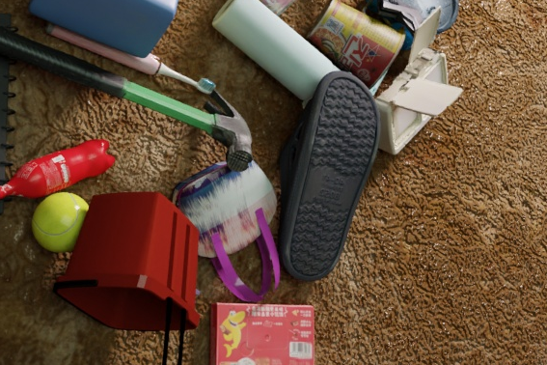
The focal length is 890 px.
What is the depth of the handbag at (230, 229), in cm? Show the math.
Edge pixels: (211, 165), (272, 290)
Actual size across the view ≈ 16.9 cm
Size in the image = √((272 - 211)² + (290 - 165)²) = 139 px
Distance from the camera = focal length × actual size / size in the image = 890 × 16.9 / 139 = 108.2 cm
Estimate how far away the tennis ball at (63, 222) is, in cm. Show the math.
Edge pixels: (68, 192), (46, 250)
Actual size across the view ≈ 6.8 cm
Size in the image = √((68 - 46)² + (250 - 192)²) = 62 px
Distance from the camera = focal length × actual size / size in the image = 890 × 6.8 / 62 = 97.6 cm
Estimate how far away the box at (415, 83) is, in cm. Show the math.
Edge pixels: (437, 7), (393, 154)
Actual size across the view ≈ 20.8 cm
Size in the image = √((437 - 393)² + (154 - 7)²) = 153 px
Distance from the camera = focal length × actual size / size in the image = 890 × 20.8 / 153 = 121.0 cm
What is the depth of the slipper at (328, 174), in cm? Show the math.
Edge pixels: (356, 76), (286, 271)
Actual size across the view ≈ 26.8 cm
Size in the image = √((356 - 286)² + (271 - 76)²) = 207 px
Distance from the camera = focal length × actual size / size in the image = 890 × 26.8 / 207 = 115.2 cm
